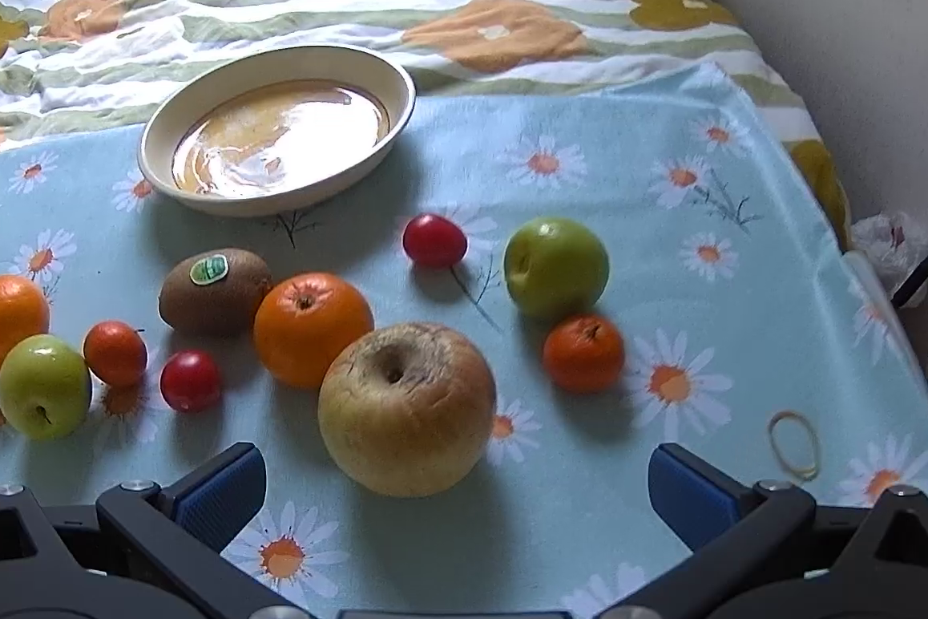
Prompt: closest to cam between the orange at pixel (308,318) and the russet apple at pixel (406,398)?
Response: the russet apple

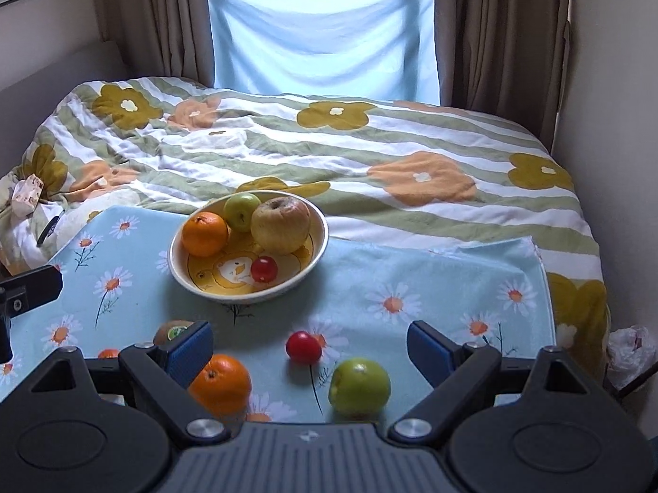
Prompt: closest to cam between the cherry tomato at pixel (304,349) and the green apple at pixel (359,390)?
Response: the green apple

